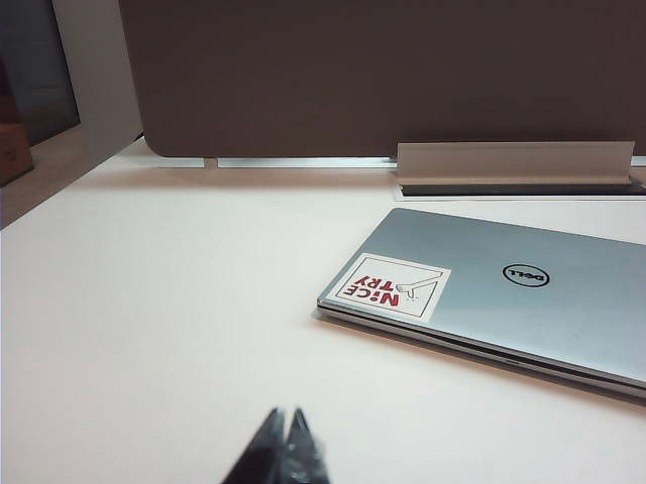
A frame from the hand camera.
Tell me how far it is between point (x=540, y=348) and point (x=487, y=379). Use meters. 0.046
Let me know the depth of point (x=487, y=379). Use meters. 0.338
Tell me the distance from the camera to point (x=29, y=31). Use meters. 3.104
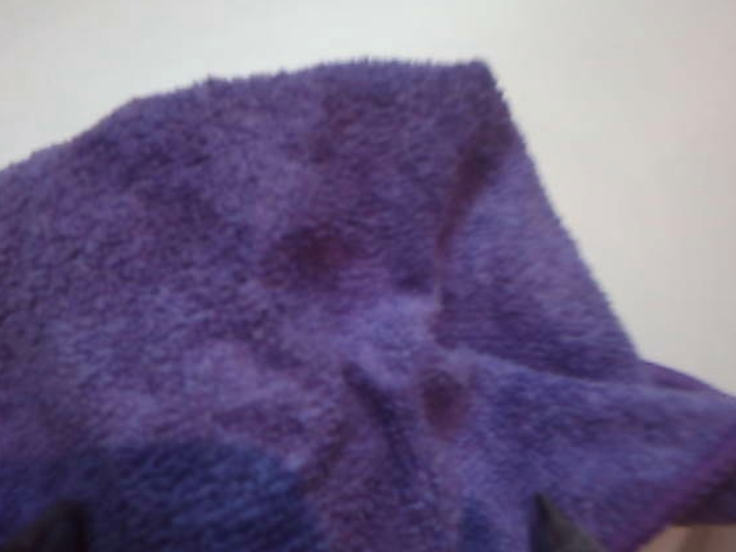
Tell me how far it is between point (x=312, y=547) and point (x=665, y=458). Use meters. 0.074
Let me know the depth of point (x=483, y=216). Use meters. 0.148
Tell me the distance from the camera to point (x=312, y=547). Use meters. 0.095
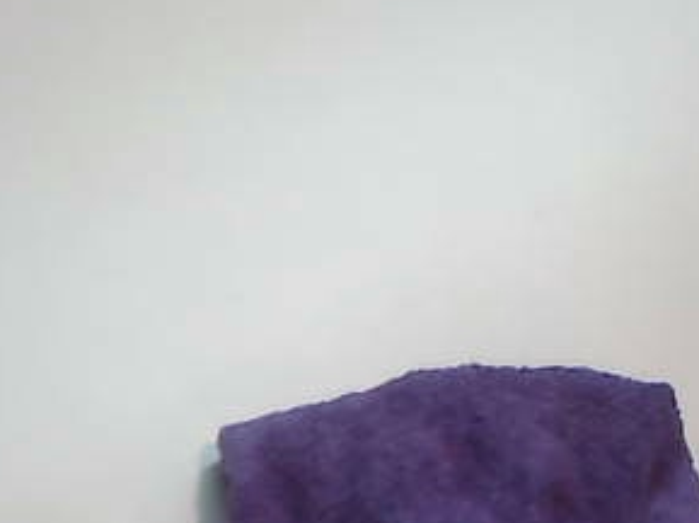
Tell me how far it is between point (x=441, y=352) and point (x=332, y=49). Use meters. 0.159
Let me know the depth of point (x=105, y=272). Use meters. 0.335
Tell me the distance from the camera to point (x=463, y=129). Use meters. 0.456
